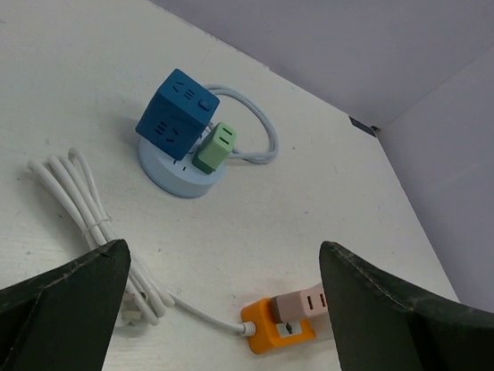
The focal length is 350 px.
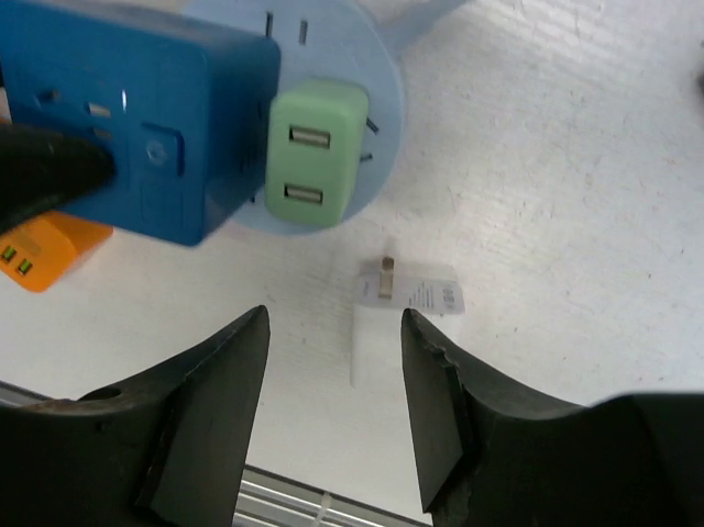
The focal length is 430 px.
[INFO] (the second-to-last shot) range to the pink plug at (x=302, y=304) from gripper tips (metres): 0.193
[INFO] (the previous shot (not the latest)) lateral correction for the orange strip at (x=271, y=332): right
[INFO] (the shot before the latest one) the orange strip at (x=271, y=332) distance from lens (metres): 0.338
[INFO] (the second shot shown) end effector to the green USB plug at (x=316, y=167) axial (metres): 0.025
